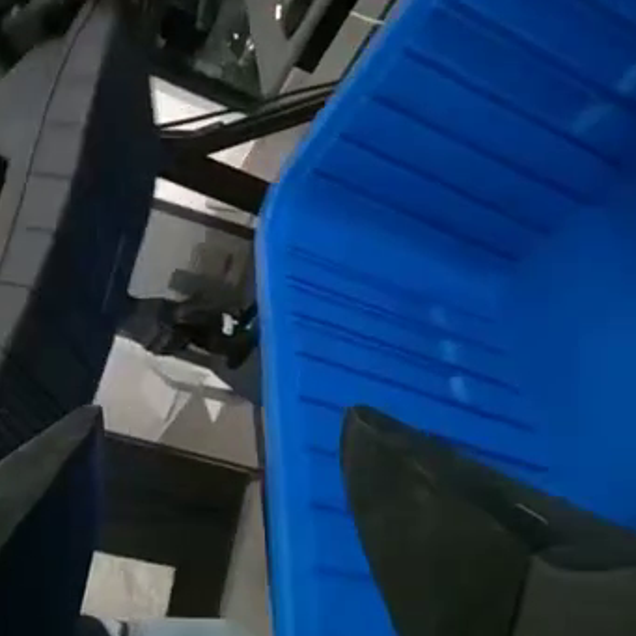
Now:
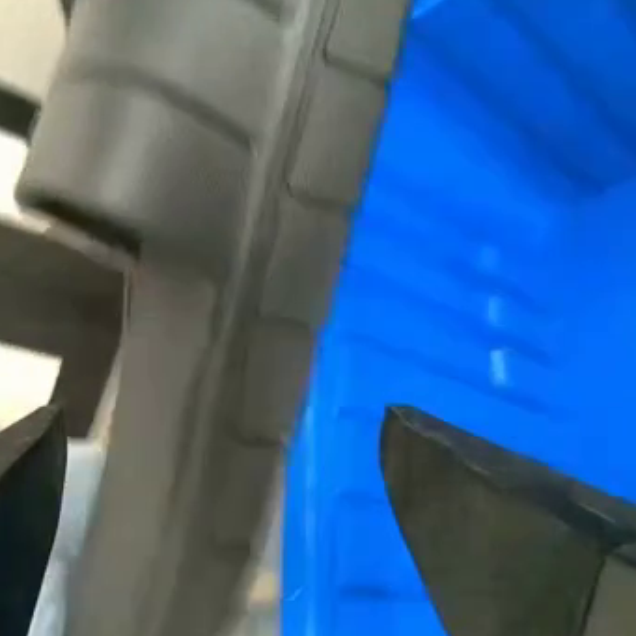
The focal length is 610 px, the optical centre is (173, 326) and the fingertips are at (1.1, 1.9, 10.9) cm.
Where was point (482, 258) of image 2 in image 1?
[437, 317]
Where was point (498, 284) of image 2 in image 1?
[455, 335]
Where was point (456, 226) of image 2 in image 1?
[407, 296]
